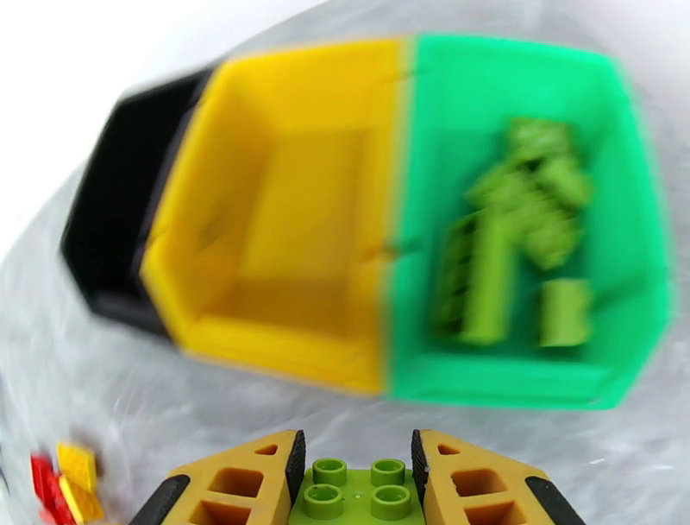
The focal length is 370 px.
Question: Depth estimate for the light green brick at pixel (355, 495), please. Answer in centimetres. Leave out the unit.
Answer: 7.2

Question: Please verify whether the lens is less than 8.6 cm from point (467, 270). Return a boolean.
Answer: false

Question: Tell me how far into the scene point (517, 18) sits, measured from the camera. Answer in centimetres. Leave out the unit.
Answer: 24.8

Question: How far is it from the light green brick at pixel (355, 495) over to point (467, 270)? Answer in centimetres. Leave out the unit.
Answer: 13.1

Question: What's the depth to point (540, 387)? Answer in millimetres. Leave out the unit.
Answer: 140

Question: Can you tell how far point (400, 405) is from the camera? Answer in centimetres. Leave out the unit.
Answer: 19.1

